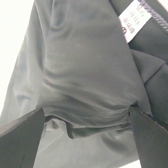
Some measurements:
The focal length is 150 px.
To be in line with the white neck label seen at (133, 19), the fingertips should slide 4.1 centimetres right.
